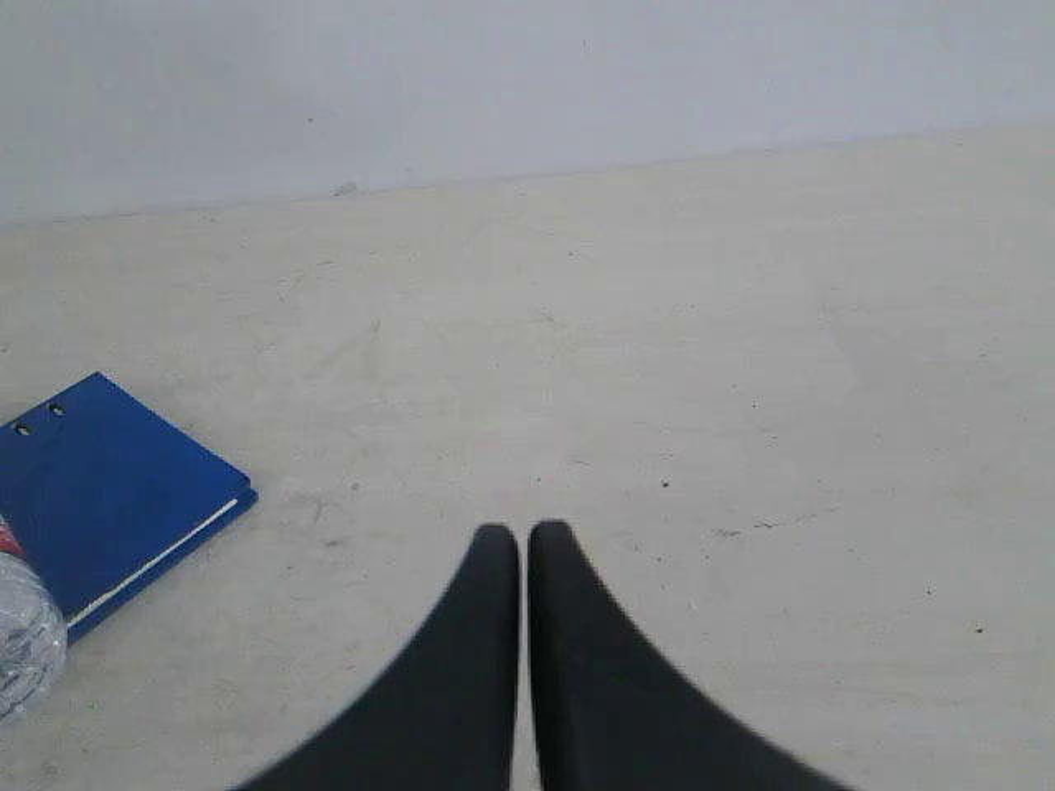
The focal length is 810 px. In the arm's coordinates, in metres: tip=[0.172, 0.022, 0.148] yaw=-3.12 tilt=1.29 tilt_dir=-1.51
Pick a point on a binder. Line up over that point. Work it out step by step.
Binder: at (107, 486)
Where the gripper would land: below the image
Gap right in the image ≈ -0.224 m
Gap up in the image ≈ 0.208 m
Image right, in the arm's axes = (cos(yaw), sin(yaw)) = (cos(-3.12), sin(-3.12)) = (-1.000, -0.022)
Image up, in the arm's axes = (-sin(yaw), cos(yaw)) = (0.022, -1.000)
Move = gap right · image right + gap up · image up = -0.224 · (-1.000, -0.022) + 0.208 · (0.022, -1.000) = (0.229, -0.203) m
Target = tip + move = (0.172, 0.022) + (0.229, -0.203) = (0.401, -0.181) m
Length of the move = √(0.229² + (-0.203)²) = 0.306 m
Lined up already (within 0.02 m)? 0.306 ≥ 0.02, so no
